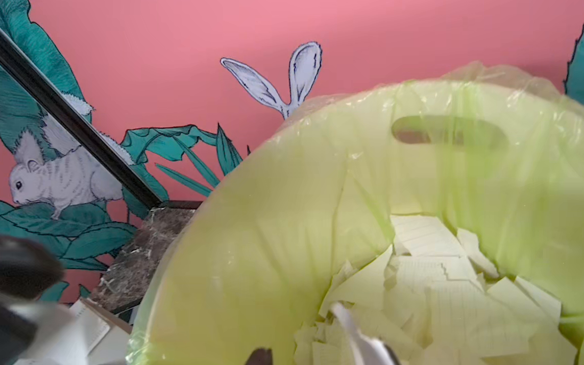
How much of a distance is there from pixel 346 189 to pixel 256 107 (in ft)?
0.937

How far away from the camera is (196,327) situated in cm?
22.9

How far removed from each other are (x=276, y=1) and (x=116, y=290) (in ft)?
2.044

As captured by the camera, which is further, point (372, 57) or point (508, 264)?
point (372, 57)

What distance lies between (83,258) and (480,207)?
32.55 inches

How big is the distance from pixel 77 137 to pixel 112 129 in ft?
0.281

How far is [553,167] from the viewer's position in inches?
7.42

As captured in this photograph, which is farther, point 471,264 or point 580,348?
point 471,264

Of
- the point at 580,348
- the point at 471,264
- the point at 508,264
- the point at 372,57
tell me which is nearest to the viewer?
the point at 580,348

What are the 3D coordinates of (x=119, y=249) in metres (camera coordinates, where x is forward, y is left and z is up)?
(0.872, 0.413, -0.150)

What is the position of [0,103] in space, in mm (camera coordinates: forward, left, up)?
(685, 550, 142)

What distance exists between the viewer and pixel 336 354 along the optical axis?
0.329 m

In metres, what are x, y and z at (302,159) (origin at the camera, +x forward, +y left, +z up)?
(0.294, -0.010, 0.019)

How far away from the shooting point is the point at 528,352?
24.3cm

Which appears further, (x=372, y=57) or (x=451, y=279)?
(x=372, y=57)

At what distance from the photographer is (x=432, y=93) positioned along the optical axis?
23.7 centimetres

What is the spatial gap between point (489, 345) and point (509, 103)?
17.2 cm

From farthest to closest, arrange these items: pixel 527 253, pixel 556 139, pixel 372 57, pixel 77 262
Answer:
pixel 77 262 → pixel 372 57 → pixel 527 253 → pixel 556 139

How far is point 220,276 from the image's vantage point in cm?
26.0

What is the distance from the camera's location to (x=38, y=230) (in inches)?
29.04

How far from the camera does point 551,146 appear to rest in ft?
0.605

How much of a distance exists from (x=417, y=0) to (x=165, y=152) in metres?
0.579

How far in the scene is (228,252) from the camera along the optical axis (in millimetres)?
269
